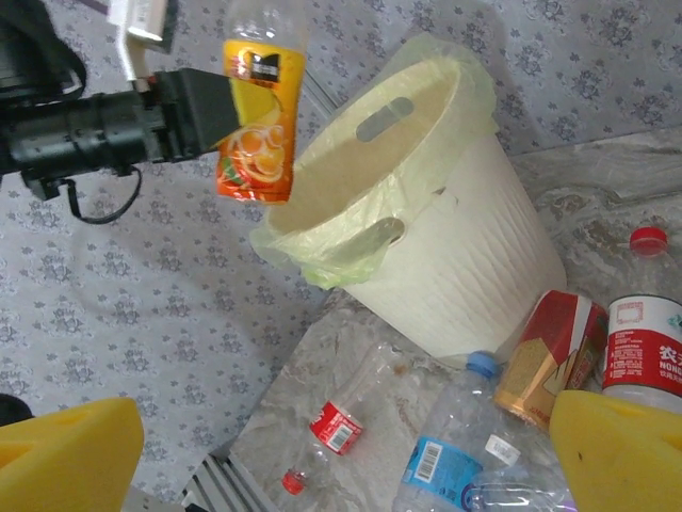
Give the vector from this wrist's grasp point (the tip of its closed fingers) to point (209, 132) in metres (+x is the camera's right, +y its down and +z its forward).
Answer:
(-0.099, -0.127, 0.213)

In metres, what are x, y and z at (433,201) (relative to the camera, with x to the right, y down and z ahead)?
(0.078, -0.048, 0.360)

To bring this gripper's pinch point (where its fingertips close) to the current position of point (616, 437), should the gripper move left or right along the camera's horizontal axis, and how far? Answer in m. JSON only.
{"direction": "right", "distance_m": 0.047}

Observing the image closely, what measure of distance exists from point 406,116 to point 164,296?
52.4 centimetres

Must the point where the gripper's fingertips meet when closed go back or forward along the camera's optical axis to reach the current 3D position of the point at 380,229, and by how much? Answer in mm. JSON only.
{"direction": "forward", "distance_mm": 265}

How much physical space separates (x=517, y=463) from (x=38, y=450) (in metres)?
0.427

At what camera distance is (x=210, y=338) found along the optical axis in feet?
2.638

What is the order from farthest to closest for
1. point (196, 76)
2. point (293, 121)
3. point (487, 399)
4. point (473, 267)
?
point (487, 399) > point (473, 267) > point (293, 121) > point (196, 76)

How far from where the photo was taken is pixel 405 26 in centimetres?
66.5

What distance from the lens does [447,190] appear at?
0.362m

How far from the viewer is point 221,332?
81.6 centimetres

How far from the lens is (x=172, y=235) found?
75.7cm

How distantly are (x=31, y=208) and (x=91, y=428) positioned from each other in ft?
2.363

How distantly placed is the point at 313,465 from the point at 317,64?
0.743 m

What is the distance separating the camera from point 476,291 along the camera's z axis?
427 millimetres

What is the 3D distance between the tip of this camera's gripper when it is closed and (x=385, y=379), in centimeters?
53.8

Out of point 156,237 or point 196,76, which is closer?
point 196,76

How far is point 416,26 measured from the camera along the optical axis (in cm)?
65.4

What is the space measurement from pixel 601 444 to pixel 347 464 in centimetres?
55.0

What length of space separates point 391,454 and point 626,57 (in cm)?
58.6

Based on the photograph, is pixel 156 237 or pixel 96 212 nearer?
pixel 96 212

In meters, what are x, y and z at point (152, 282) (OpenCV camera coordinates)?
(-0.339, 0.046, 0.742)

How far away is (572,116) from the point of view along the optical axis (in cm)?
62.9

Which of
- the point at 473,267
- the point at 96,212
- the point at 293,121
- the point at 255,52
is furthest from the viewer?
the point at 96,212

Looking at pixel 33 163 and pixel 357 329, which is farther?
pixel 357 329

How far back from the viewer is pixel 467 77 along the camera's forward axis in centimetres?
36.9

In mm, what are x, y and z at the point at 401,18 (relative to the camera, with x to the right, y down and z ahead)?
(93, -378, 657)
